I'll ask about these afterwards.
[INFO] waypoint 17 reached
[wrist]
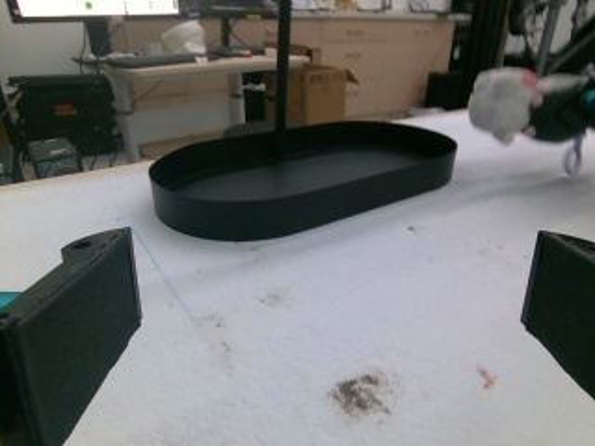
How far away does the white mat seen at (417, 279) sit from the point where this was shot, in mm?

238mm or so.

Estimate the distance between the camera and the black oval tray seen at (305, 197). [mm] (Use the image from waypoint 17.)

About 278mm from the camera.

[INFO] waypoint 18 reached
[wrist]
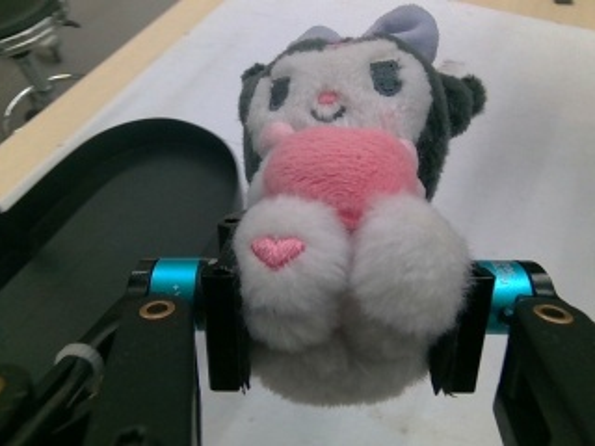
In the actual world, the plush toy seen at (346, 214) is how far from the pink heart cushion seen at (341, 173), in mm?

7mm or so.

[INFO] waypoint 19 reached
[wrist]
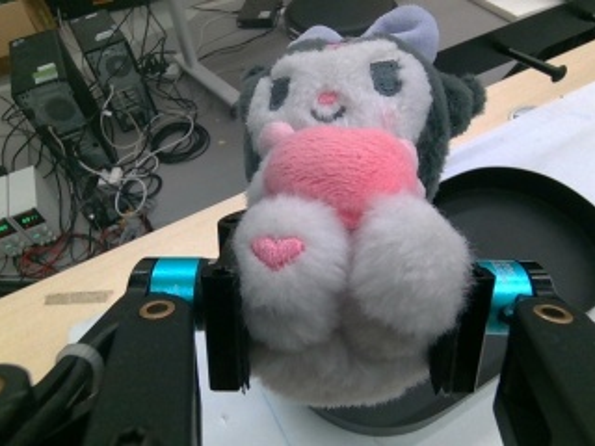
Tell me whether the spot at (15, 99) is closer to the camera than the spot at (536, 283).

Nope.

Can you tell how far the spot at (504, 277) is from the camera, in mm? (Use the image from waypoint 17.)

I'd say 240mm.

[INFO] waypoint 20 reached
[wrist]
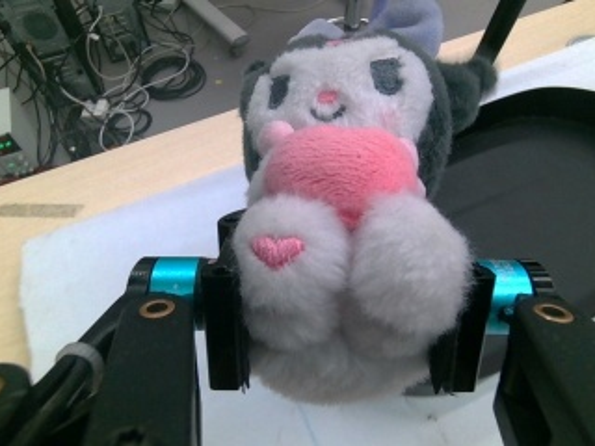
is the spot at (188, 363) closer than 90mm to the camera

Yep.

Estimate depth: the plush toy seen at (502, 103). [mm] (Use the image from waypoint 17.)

Somewhere near 339mm.

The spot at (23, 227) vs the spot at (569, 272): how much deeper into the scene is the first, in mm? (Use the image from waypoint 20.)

My estimate is 49mm.

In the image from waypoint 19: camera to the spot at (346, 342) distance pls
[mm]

Estimated at 75mm.

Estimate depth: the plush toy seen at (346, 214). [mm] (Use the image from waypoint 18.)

Approximately 68mm.

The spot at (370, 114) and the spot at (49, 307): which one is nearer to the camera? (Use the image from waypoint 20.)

The spot at (370, 114) is nearer.

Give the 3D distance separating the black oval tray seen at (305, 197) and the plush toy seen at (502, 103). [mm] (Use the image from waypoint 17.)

Just about 195mm.

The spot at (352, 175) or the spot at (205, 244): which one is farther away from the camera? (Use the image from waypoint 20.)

The spot at (205, 244) is farther.

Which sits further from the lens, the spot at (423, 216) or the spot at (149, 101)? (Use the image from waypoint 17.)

My answer is the spot at (149, 101).

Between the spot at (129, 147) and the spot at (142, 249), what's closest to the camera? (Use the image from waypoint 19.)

Looks like the spot at (142, 249).

